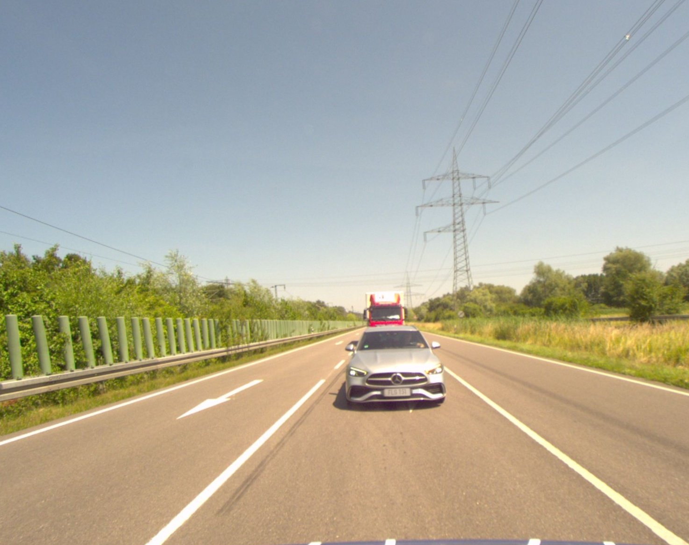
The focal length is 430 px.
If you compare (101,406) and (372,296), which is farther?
(372,296)

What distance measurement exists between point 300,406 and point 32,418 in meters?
4.85

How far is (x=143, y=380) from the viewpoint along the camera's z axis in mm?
12326

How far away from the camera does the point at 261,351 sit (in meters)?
23.8

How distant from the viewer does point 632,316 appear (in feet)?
84.2

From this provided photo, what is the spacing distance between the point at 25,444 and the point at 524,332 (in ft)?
76.1

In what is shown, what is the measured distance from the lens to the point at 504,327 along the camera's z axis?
27.3 meters

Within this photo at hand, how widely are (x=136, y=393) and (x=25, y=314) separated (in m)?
4.03

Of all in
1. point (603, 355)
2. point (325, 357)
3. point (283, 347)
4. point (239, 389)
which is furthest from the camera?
point (283, 347)

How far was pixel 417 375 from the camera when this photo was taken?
7192 mm

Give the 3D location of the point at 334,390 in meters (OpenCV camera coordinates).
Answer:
(-0.19, 2.93, 10.33)

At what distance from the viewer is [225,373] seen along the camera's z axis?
1554cm

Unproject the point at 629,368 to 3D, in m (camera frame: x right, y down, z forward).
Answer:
(7.86, 2.60, 10.68)

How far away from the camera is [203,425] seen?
24.1 ft

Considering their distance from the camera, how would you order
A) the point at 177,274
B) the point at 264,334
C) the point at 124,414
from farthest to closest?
the point at 264,334 → the point at 177,274 → the point at 124,414

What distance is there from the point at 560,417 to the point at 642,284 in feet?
80.0

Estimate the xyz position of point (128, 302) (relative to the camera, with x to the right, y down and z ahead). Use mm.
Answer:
(-7145, 1101, 15251)

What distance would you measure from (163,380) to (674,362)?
15392 mm

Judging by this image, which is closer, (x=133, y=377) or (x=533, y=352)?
(x=133, y=377)

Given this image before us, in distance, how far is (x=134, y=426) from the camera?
305 inches

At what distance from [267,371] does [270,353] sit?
318 inches

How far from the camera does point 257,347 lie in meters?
22.5

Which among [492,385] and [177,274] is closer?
[492,385]
